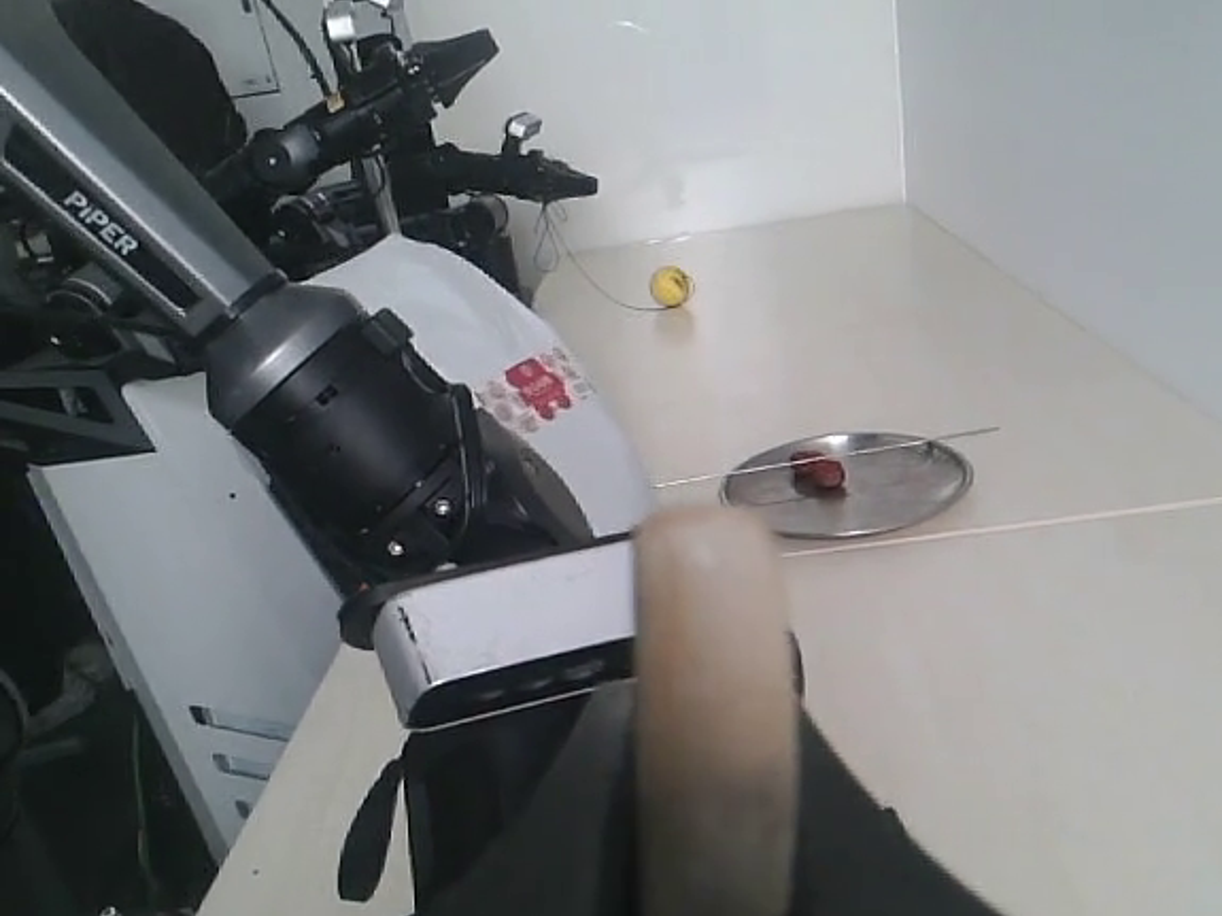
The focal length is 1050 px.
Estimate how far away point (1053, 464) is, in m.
0.834
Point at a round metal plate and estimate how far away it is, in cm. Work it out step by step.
Pixel: (900, 487)
Edge pixels: (723, 484), (970, 484)
Apparent span = 970 - 723 = 247 px
Actual span: about 20.0 cm
Depth = focal length * actual span / apparent span = 1050 * 20.0 / 247 = 85.0 cm
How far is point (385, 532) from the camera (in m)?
0.337
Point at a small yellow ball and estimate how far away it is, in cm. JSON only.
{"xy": [672, 285], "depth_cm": 150.0}
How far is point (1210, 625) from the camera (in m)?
0.613
